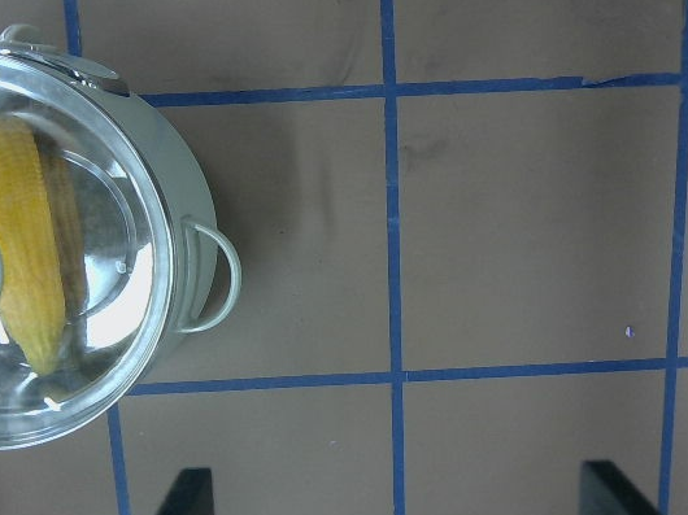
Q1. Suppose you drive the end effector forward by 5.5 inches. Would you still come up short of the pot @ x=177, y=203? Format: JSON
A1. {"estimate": true}

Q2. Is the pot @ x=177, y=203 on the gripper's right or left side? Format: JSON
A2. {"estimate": "left"}

